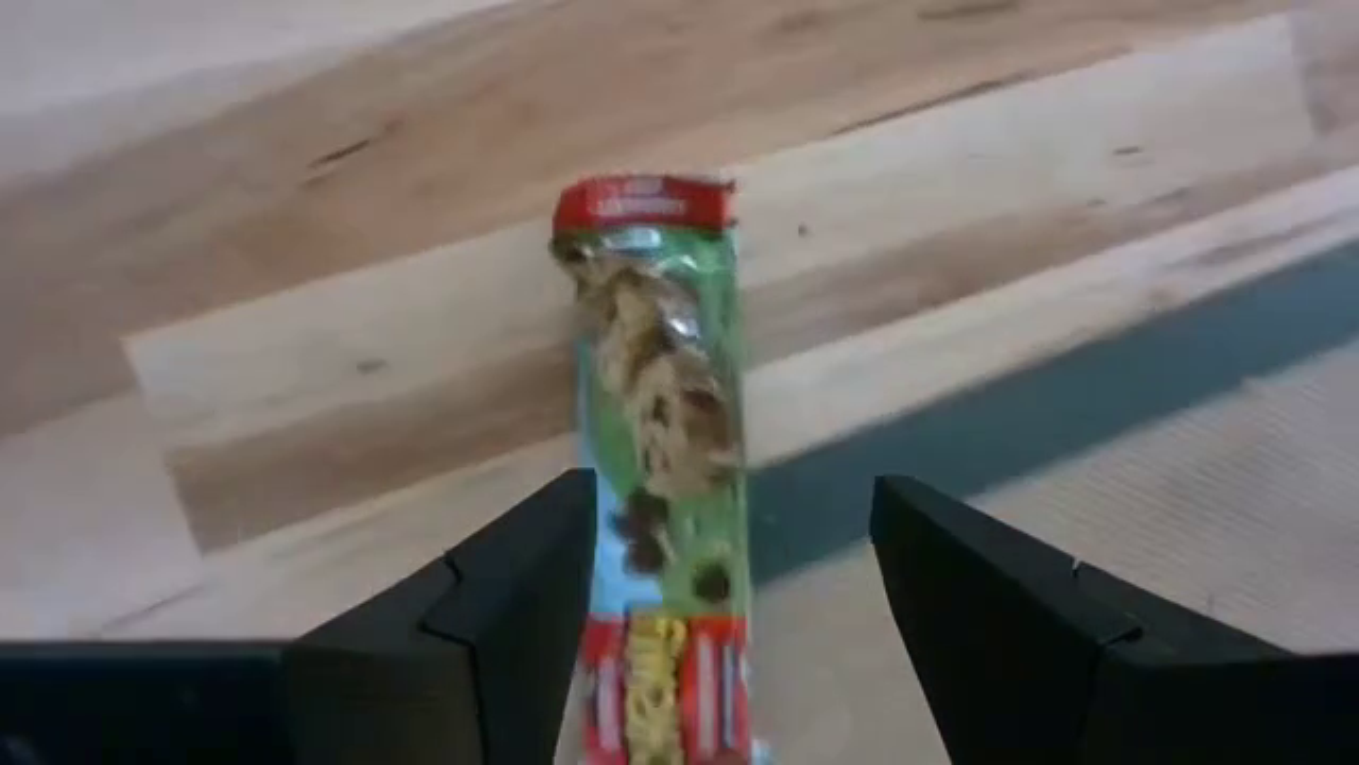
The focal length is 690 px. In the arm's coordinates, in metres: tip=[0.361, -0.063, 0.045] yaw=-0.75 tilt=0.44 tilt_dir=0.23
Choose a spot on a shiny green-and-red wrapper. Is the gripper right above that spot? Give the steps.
Shiny green-and-red wrapper: at (663, 479)
Spot straight below the gripper: (689, 482)
Offset right in the picture ≈ -0.005 m
Offset up in the picture ≈ 0.001 m
Picture right, in the arm's axes = (cos(yaw), sin(yaw)) = (cos(-0.75), sin(-0.75)) = (0.732, -0.682)
Picture up, in the arm's axes = (-sin(yaw), cos(yaw)) = (0.682, 0.732)
Move = offset right * picture right + offset up * picture up = -0.005 * (0.732, -0.682) + 0.001 * (0.682, 0.732) = (-0.003, 0.004) m
Target = tip + move = (0.361, -0.063) + (-0.003, 0.004) = (0.358, -0.059) m
Length of the move = sqrt((-0.003)^2 + 0.004^2) = 0.005 m
Lined up (within 0.02 m)? 0.005 < 0.02, so yes
